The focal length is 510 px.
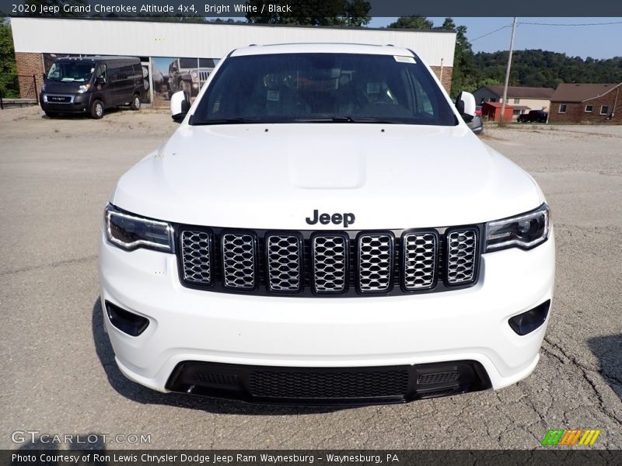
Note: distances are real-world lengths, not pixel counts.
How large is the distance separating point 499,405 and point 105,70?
20.7m

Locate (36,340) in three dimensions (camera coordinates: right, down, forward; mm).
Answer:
(-1746, 684, 3256)

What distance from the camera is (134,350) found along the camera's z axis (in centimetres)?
219

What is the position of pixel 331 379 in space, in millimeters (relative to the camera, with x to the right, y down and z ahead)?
(85, 601, 2104)

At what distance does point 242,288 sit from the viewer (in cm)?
210

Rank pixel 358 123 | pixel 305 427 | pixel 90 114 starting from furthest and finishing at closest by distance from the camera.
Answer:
pixel 90 114
pixel 358 123
pixel 305 427

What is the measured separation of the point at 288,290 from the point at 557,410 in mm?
1592

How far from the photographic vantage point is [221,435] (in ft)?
8.01

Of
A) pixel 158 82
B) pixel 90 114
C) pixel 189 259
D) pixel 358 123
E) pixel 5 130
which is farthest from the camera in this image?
pixel 158 82

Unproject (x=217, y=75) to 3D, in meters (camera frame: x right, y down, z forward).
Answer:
(-0.68, -1.15, 3.75)

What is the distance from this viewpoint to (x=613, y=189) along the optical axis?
8.17 meters

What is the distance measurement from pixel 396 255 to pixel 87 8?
2789 inches

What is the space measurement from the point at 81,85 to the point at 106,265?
62.0 ft

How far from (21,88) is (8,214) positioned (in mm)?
28852

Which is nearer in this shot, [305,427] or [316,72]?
[305,427]

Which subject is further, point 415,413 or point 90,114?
point 90,114

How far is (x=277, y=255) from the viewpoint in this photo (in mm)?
2066

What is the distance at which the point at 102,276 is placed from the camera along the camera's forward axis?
2.31 m

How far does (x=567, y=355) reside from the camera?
3.12 metres

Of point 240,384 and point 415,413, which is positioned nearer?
point 240,384

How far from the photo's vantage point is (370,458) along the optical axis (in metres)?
2.32

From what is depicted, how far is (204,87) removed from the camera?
371cm

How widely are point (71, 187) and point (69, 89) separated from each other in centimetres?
1281
